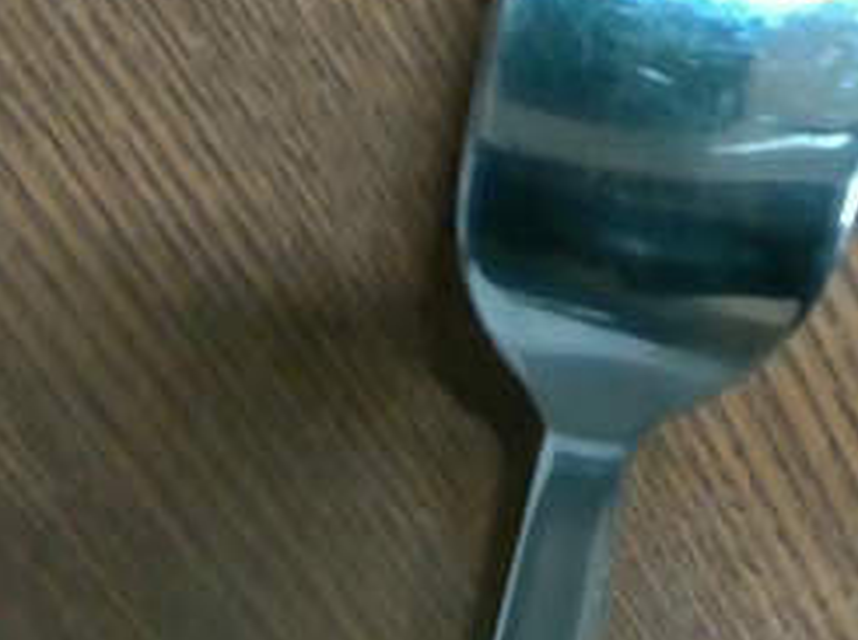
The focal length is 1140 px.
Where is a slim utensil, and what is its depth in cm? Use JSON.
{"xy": [670, 141], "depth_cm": 8.1}
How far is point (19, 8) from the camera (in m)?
0.090
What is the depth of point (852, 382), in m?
0.099
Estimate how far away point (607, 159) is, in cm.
8.2
